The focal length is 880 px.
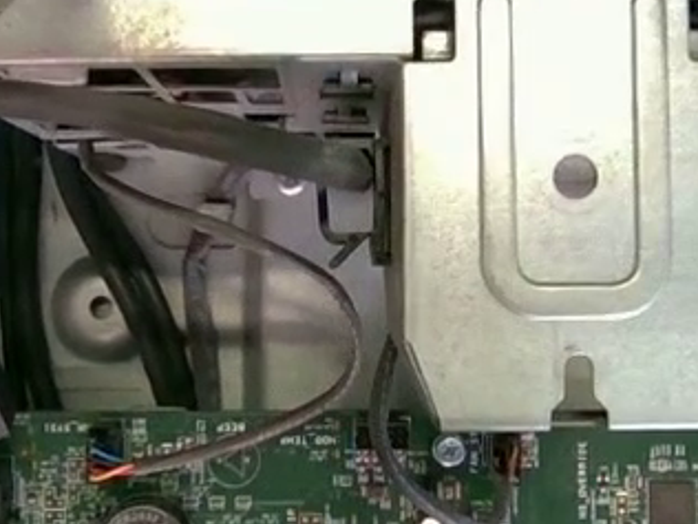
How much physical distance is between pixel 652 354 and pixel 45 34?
0.097 m

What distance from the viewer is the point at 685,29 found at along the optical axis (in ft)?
0.409

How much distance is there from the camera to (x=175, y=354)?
0.214 meters

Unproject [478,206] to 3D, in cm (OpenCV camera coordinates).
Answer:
(1.8, -0.8, 12.3)

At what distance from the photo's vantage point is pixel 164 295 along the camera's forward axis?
0.220 metres

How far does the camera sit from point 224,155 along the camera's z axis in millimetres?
116

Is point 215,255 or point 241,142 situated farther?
point 215,255

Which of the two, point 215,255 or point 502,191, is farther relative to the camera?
point 215,255

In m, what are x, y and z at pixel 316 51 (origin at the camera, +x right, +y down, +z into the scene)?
(-0.005, -0.030, 0.126)

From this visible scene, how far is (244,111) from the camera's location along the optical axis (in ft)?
0.537

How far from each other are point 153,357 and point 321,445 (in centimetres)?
4.6

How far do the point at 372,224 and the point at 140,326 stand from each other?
8.9 centimetres

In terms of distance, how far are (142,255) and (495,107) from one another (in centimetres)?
12.0

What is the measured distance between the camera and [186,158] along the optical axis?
21.9 centimetres

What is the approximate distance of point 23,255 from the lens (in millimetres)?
216

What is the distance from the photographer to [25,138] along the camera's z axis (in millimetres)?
215

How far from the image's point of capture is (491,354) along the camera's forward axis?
12.2 cm

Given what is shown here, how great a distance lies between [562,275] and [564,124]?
0.83 inches

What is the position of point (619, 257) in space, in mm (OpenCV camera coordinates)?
(38, -1, 123)

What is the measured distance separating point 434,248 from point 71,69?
58mm

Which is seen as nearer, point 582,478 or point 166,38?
point 166,38
